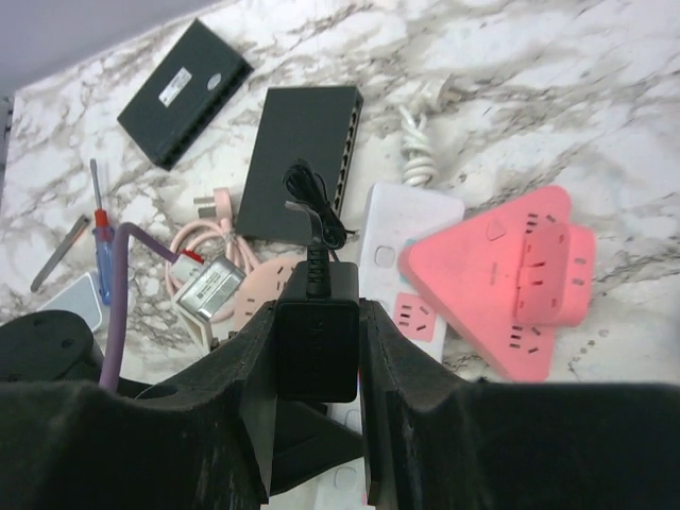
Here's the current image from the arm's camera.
Could you estimate how far the spot at 134,55 is from the camera? I need it in cm. No need to be exact. Reply in plain English.
The spot at 134,55 has a depth from the camera of 56cm.
I'm trying to figure out if the spot at 162,448 or the spot at 36,16 is closer to the camera. Which? Reply in plain English.
Out of the spot at 162,448 and the spot at 36,16, closest to the camera is the spot at 162,448.
Report the depth value at the spot at 422,391. I need it in cm. No need to be exact. Reply in plain English.
Measured from the camera, the spot at 422,391 is 7cm away.
Is it the case that the spot at 522,336 is closer to the camera than the spot at 327,103? (Y/N)
Y
